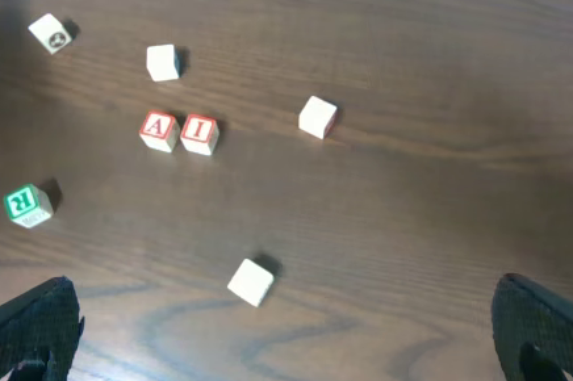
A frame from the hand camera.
| the block seen at x=251, y=281 span across | 31 millimetres. |
| the cube seen at x=29, y=210 camera depth | 419 millimetres. |
